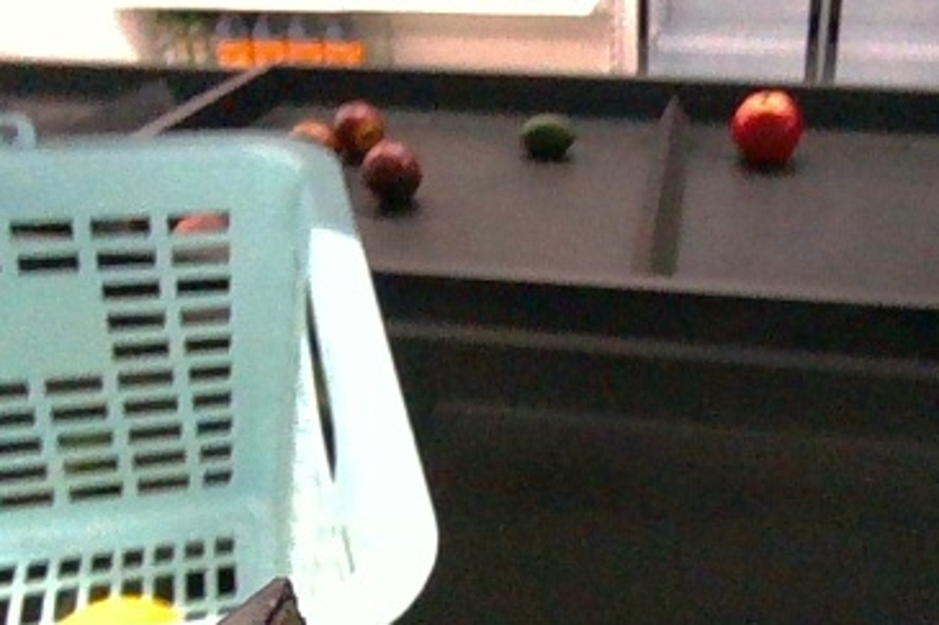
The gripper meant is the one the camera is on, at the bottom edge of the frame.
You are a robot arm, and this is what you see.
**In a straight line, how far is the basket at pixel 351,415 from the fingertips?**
22.3 centimeters

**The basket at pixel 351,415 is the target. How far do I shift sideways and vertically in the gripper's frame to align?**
8.9 centimeters left; 9.3 centimeters down

